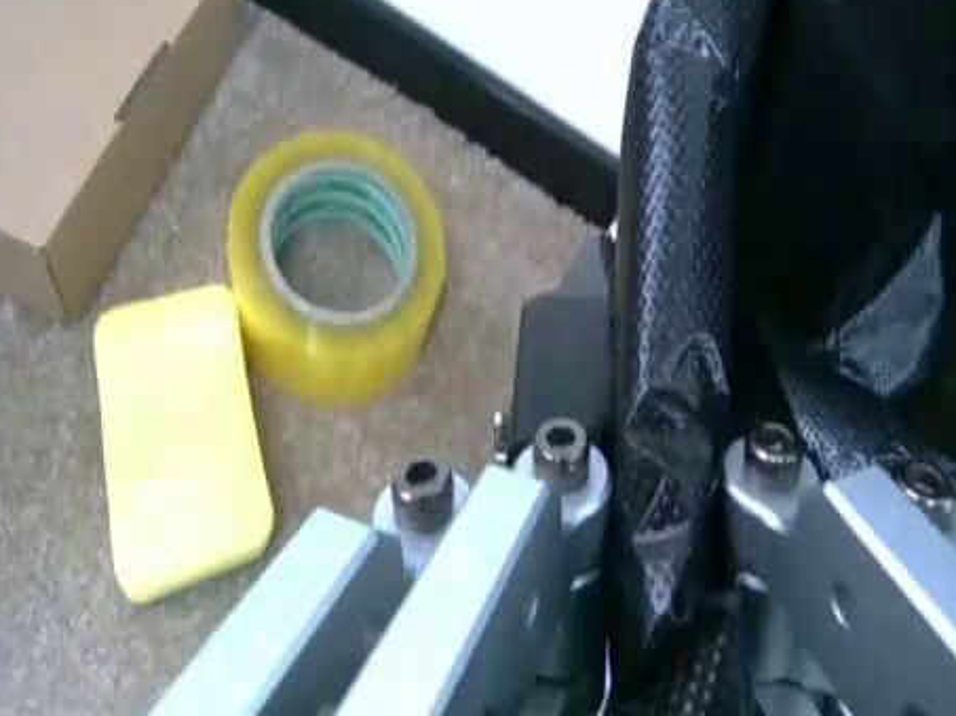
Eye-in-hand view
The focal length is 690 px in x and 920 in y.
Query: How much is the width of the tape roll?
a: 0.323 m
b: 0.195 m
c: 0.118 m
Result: c
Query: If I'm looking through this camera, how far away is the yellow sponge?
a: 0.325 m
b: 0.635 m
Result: a
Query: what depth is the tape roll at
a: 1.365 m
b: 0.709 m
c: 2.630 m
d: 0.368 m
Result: d
